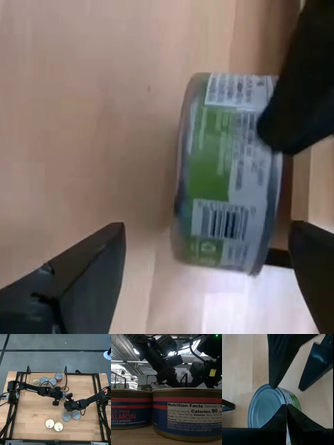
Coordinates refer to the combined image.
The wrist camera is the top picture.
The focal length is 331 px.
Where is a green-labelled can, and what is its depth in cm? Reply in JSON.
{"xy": [227, 172], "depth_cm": 11.4}
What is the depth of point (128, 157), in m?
0.156
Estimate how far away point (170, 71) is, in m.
0.180
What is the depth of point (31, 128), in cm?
12.0
